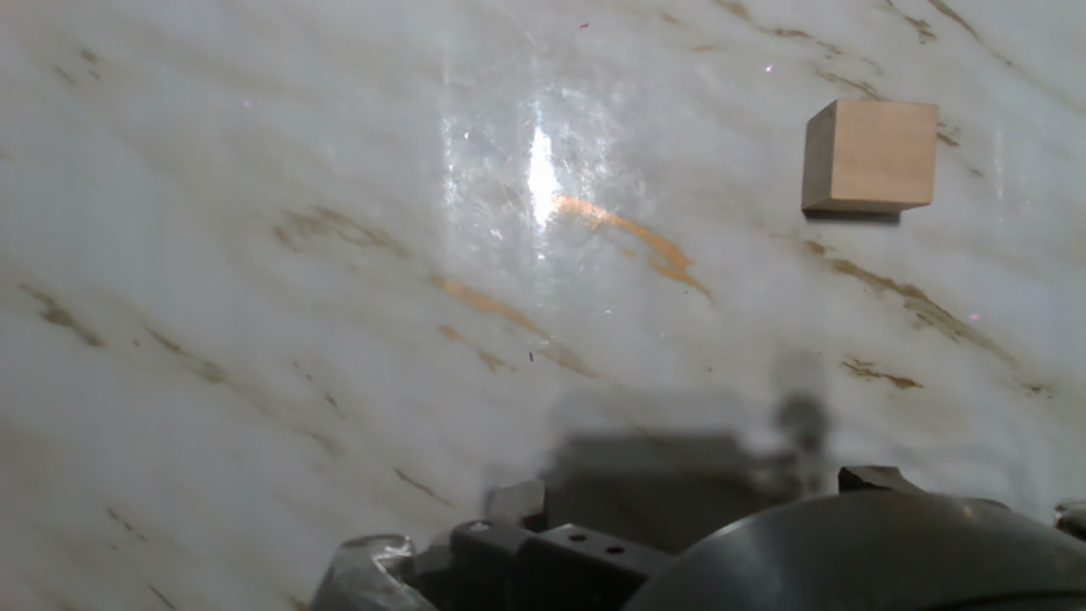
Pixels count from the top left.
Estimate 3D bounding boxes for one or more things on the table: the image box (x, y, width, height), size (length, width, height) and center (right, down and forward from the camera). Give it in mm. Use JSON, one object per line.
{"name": "wooden cube", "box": [801, 100, 137, 114], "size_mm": [54, 52, 50], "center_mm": [165, -73, 398]}

